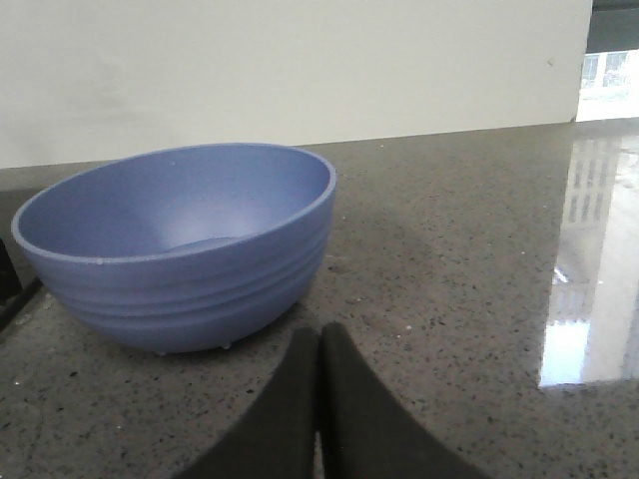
<question>the light-blue bowl, width
Give it in cm. Digits only.</question>
<answer>12.0</answer>
